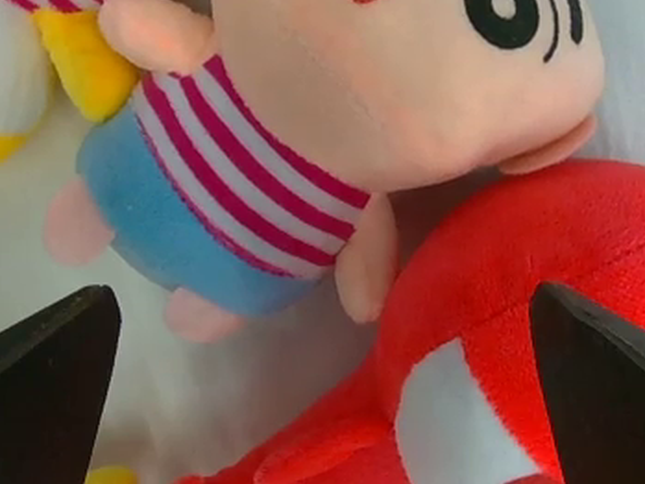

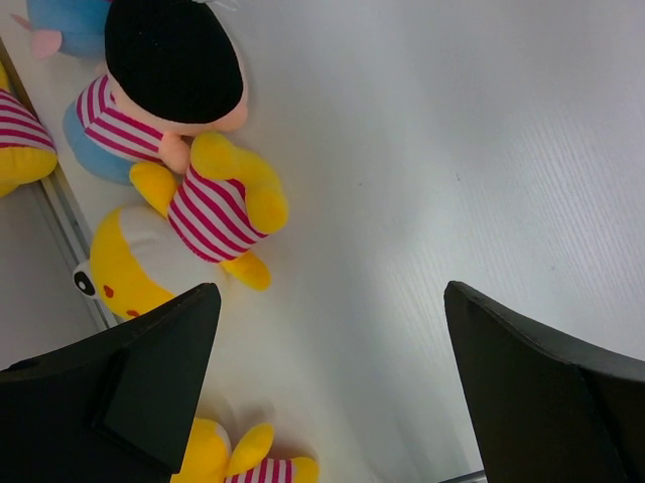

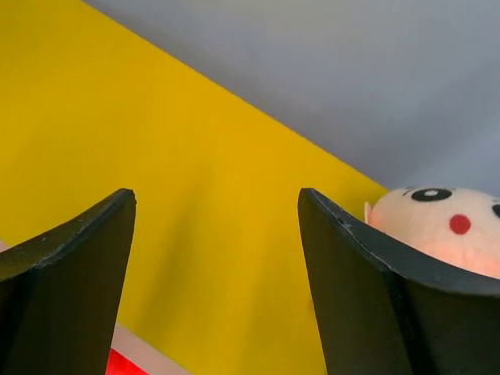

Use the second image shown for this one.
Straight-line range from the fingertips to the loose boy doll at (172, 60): 23 cm.
